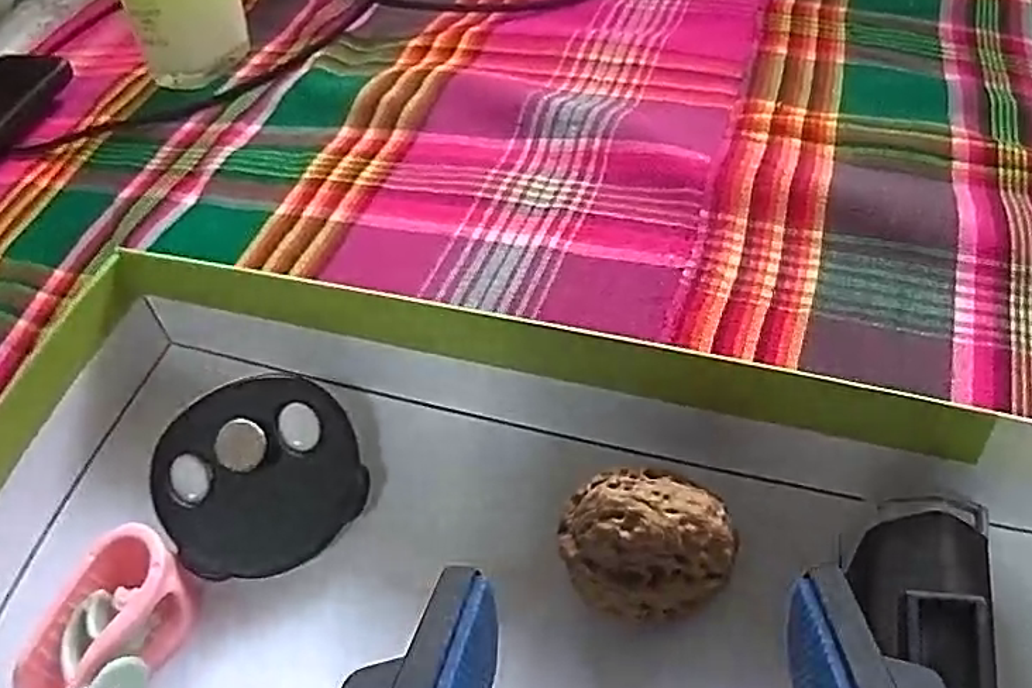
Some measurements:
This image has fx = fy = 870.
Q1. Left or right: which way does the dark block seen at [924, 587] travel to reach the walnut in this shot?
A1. left

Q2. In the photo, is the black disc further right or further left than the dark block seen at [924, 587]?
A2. left

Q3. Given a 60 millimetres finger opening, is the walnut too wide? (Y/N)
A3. N

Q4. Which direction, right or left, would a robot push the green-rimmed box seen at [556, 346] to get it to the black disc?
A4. left

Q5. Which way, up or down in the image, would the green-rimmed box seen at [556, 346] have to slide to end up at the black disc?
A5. down

